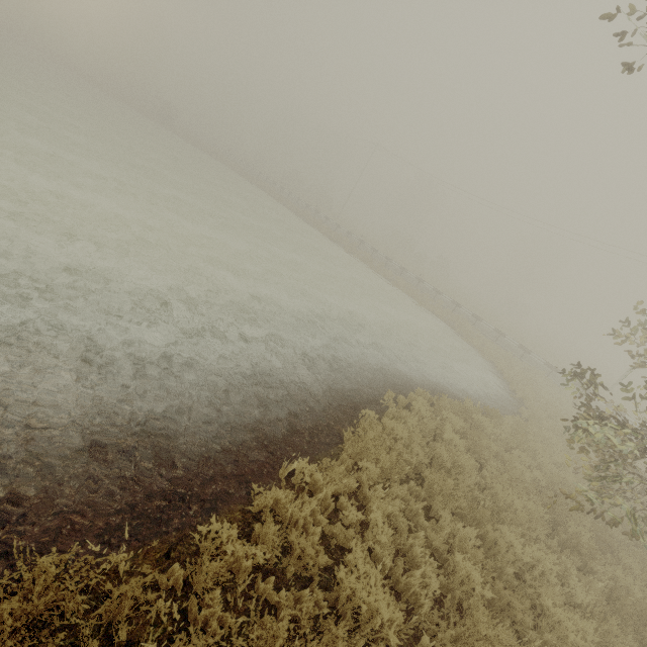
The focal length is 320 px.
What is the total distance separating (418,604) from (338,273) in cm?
1882

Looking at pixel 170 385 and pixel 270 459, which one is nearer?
pixel 270 459

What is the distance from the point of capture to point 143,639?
3.02 metres

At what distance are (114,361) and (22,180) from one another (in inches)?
404

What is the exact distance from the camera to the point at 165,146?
34250 millimetres

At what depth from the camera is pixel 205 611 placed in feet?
10.5

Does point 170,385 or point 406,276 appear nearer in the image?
point 170,385

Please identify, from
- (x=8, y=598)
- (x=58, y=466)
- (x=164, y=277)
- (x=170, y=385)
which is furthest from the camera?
(x=164, y=277)

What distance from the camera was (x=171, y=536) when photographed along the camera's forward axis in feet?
12.6

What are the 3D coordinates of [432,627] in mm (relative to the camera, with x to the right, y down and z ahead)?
(1373, 3837, 4086)

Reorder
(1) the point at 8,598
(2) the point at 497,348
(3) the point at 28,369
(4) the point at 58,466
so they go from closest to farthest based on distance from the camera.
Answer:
(1) the point at 8,598
(4) the point at 58,466
(3) the point at 28,369
(2) the point at 497,348

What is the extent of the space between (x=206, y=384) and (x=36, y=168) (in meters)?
13.4

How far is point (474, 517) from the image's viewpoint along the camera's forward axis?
20.2ft

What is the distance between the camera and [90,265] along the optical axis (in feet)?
27.5

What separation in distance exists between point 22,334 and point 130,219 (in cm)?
875

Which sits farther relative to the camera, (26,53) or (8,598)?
(26,53)

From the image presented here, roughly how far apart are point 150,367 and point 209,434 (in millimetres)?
1863

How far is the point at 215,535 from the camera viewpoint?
3762 millimetres

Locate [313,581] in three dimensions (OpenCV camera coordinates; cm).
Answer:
(-12, 318, 399)
